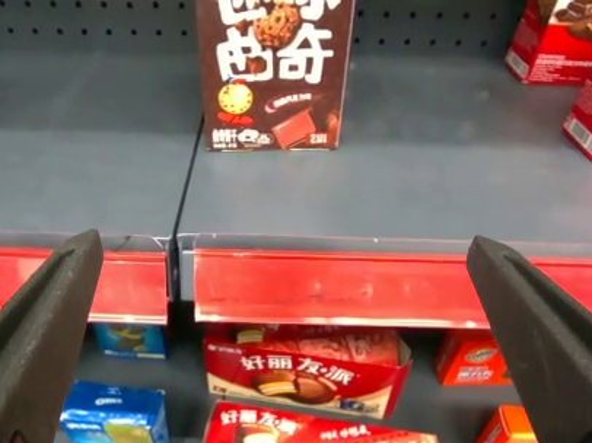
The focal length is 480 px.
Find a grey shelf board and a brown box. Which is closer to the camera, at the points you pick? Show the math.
Grey shelf board: pixel (31, 143), depth: about 34.7 cm
Brown box: pixel (274, 42), depth: about 30.2 cm
Depths: 30.2 < 34.7
Closer to the camera: brown box
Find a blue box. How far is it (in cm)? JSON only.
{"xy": [113, 417], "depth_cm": 49.7}
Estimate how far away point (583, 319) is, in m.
0.091
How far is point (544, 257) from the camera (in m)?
0.267
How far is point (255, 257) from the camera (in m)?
0.271
